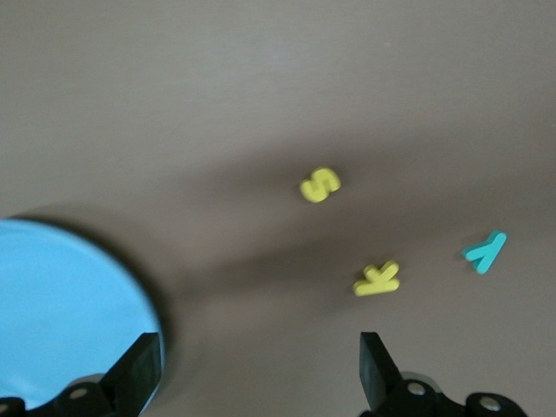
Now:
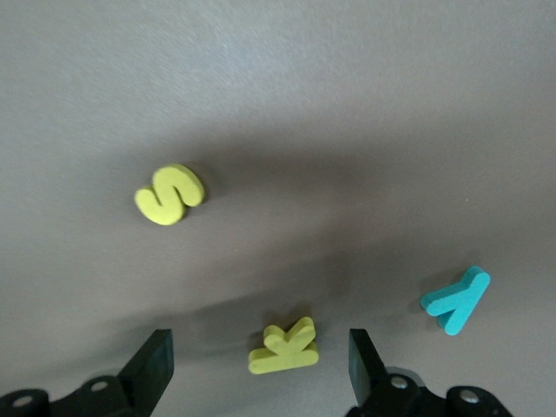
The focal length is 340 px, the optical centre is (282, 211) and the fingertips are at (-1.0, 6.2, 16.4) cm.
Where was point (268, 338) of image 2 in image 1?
[367, 273]
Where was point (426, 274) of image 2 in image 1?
[466, 234]
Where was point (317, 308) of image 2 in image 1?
[398, 254]
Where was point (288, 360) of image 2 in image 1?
[379, 287]
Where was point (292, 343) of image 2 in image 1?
[382, 275]
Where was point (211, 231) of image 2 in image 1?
[341, 206]
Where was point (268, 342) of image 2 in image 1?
[367, 275]
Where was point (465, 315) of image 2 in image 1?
[490, 260]
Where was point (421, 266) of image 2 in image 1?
[463, 229]
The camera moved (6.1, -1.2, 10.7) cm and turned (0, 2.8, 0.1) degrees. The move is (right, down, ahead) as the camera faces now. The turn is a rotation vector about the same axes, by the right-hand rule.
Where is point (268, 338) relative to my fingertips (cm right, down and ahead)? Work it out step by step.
Same point in image 1: (367, 273)
Lens distortion: small
Without the rotation = (367, 273) rotated by (0, -2.8, -0.1) degrees = (350, 272)
Disparity in x = 350 - 268 = 82 px
Pixels from centre = 350 - 282 = 68 px
Depth = (focal length * move right - pixels from centre * move ahead) / disparity = (340 * 6.1 - 68 * 10.7) / 82 = (2074 - 727.6) / 82 = 1346.4 / 82 = 16.4 cm
Right of the camera = (x - centre x) * depth / focal length = (268 - 282) * 16.4 / 340 = -0.7 cm
Down from the camera = (y - centre y) * depth / focal length = (338 - 211) * 16.4 / 340 = 6.1 cm
From the fingertips = (right, down, depth) - fingertips = (-0.7, 6.1, 16.4) - (-1.0, 6.2, 16.4) = (0.3, -0.1, 0.0) cm
Between the fingers? yes
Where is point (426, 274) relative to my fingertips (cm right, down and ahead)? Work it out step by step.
Same point in image 1: (466, 234)
Lens distortion: small
Without the rotation = (466, 234) rotated by (0, -2.8, -0.1) degrees = (445, 233)
Disparity in y = 233 - 274 = -41 px
Pixels from centre = 233 - 211 = 22 px
Depth = (focal length * move down - pixels from centre * move ahead) / disparity = (340 * (-1.2) - 22 * 10.7) / (-41) = (-408 - 235.4) / (-41) = -643.4 / (-41) = 15.7 cm
Right of the camera = (x - centre x) * depth / focal length = (426 - 282) * 15.7 / 340 = 6.6 cm
Down from the camera = (y - centre y) * depth / focal length = (274 - 211) * 15.7 / 340 = 2.9 cm
From the fingertips = (right, down, depth) - fingertips = (6.6, 2.9, 15.7) - (-1.0, 6.2, 16.4) = (7.6, -3.3, -0.7) cm
Between the fingers? no
